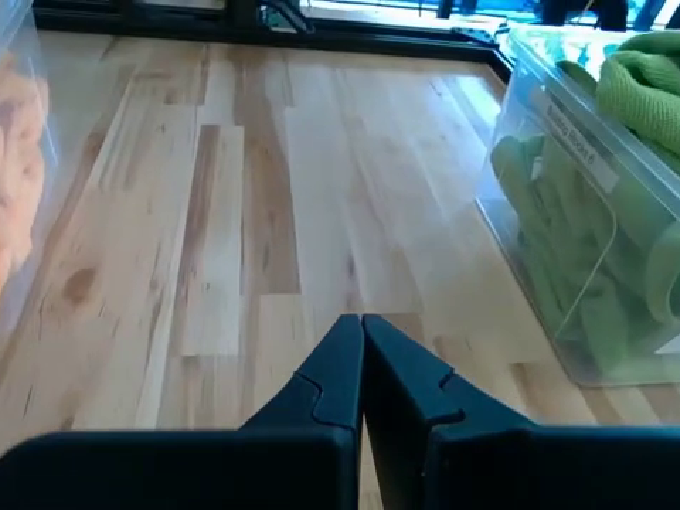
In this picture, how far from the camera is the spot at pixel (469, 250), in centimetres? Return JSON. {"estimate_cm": 39.4}
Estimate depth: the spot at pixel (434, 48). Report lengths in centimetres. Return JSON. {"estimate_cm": 68.9}
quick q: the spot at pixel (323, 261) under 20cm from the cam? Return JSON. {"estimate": false}
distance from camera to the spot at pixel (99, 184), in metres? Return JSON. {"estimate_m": 0.384}
